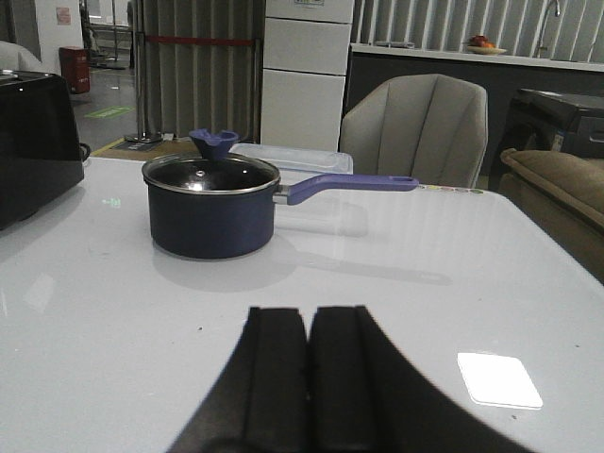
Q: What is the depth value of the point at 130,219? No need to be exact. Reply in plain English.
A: The camera is separated from the point at 130,219 by 661 millimetres.
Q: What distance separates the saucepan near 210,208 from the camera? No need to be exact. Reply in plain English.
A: From where the picture was taken, the saucepan near 210,208 is about 535 millimetres away.
